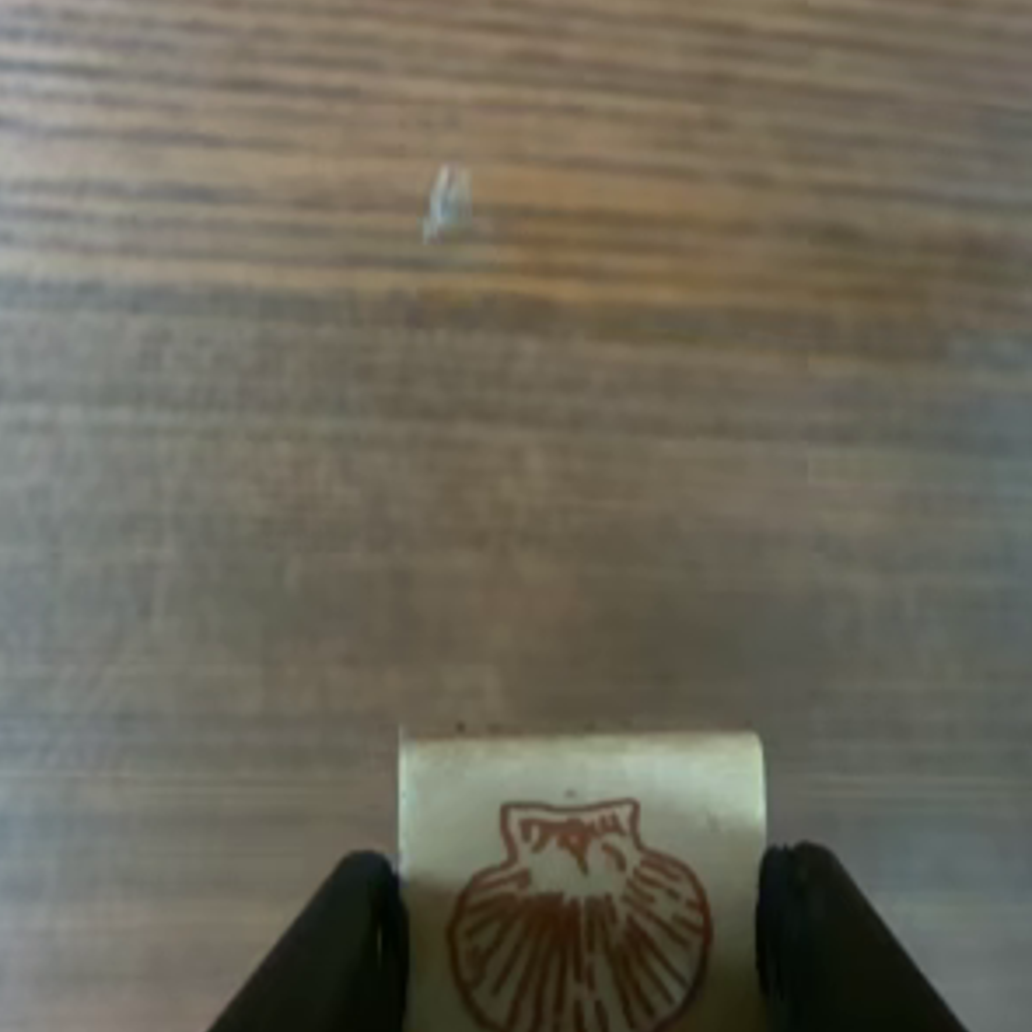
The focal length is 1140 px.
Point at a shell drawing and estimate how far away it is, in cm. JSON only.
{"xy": [578, 932], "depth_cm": 9.2}
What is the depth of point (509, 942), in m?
0.091
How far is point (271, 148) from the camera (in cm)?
12.4
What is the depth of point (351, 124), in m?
0.124
